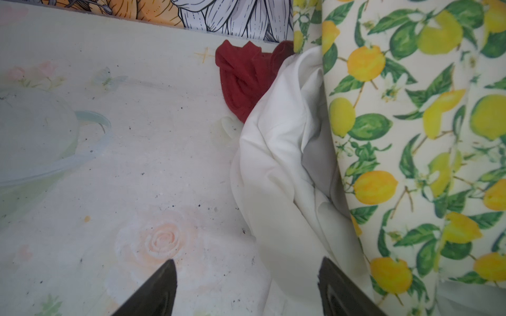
From the camera's view, to reach the lemon-print cloth at <415, 56>, which way must the grey cloth at <319, 155> travel horizontally?
Options: right | left
right
in this photo, which way does the lemon-print cloth at <415, 56> have to slide to end up at the red cloth at <248, 67>: right or left?
Options: left | right
left
Considering only up and down in the image, which one takes the gripper away from the grey cloth at <319, 155>?
Options: up | down
down
